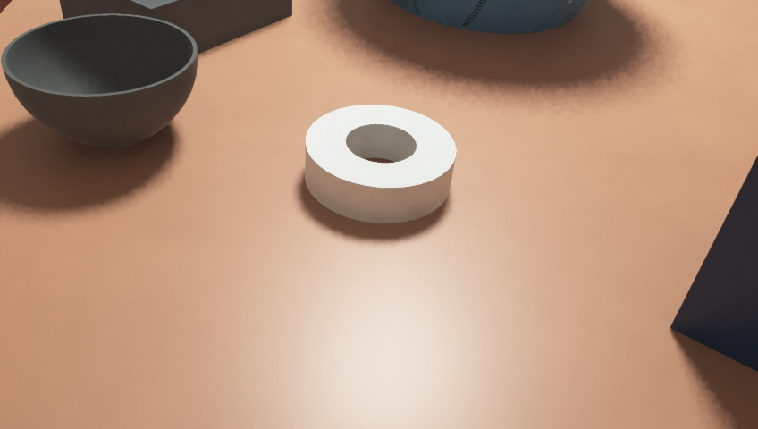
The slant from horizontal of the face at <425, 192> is 90°.
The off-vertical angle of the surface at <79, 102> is 2°.
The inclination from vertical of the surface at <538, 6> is 22°.
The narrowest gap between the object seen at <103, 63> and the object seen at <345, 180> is 0.057 m.
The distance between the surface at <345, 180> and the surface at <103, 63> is 0.152 m.
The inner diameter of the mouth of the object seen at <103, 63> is 0.079 m.
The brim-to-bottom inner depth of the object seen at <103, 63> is 0.034 m.
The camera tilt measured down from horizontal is 38°.
